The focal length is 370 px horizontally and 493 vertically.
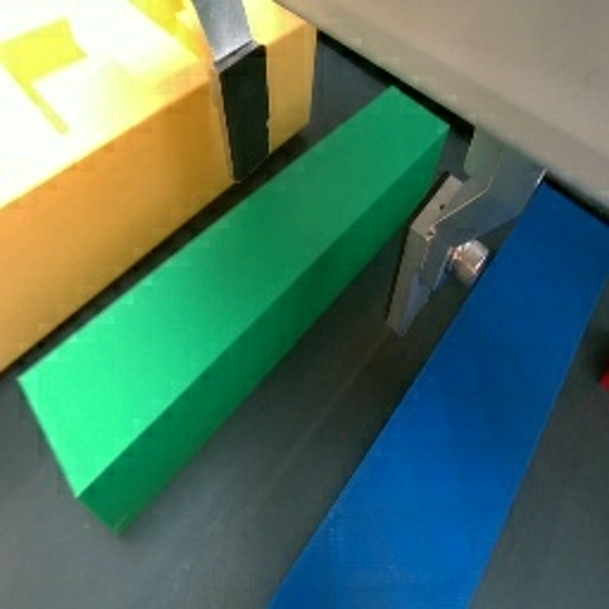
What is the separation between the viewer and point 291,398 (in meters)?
0.154

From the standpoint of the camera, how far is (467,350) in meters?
0.127

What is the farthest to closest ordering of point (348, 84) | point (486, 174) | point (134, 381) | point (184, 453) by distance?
1. point (348, 84)
2. point (184, 453)
3. point (134, 381)
4. point (486, 174)

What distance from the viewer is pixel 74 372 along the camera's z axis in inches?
4.47

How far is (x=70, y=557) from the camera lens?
122 mm

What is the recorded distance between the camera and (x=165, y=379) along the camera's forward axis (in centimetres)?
11.5

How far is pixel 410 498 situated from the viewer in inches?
4.06

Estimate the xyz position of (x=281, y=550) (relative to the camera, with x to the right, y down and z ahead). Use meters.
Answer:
(-0.005, 0.064, 0.128)

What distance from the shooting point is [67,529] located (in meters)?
0.126

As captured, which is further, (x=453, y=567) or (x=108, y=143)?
(x=108, y=143)

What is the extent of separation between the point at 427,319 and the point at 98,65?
17.2 centimetres

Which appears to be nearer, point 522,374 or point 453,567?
point 453,567

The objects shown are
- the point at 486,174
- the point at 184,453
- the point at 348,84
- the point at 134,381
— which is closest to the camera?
the point at 486,174

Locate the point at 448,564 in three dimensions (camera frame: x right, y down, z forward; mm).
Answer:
(39, 51, 96)

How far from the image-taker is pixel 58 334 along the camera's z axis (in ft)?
0.523

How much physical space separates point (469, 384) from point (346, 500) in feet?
0.169

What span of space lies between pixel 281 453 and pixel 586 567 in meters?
0.114

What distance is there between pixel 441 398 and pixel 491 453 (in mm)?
18

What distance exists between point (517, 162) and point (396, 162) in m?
0.094

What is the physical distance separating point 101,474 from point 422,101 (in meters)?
0.258

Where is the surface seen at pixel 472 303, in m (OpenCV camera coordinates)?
(0.065, 0.000, 0.137)

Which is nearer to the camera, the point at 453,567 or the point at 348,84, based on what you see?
the point at 453,567

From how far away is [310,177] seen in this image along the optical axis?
6.44 inches
